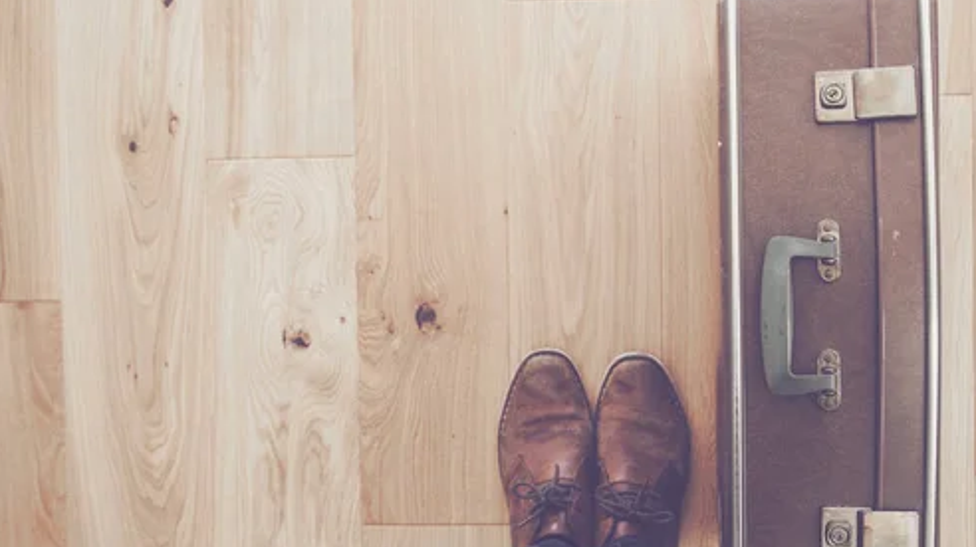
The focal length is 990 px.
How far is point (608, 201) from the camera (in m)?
1.058
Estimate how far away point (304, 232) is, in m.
1.070
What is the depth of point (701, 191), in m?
1.054
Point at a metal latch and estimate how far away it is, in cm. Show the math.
Location: (863, 94)
Edge pixels: (814, 98), (915, 90)
Span in pixels = sqrt((915 - 814)^2 + (98 - 90)^2) = 101 px
Physical span: about 8.6 cm
Distance = focal length * physical span / span in pixels = 990 * 8.6 / 101 = 84.3 cm
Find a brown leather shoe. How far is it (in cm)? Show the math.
Location: (548, 452)
Edge pixels: (544, 351), (550, 534)
Span in pixels = sqrt((550 - 544)^2 + (534 - 351)^2) = 183 px
Physical span: about 19.6 cm
Distance = focal length * physical span / span in pixels = 990 * 19.6 / 183 = 106.0 cm
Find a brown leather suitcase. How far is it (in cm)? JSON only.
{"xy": [828, 308], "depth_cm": 85.4}
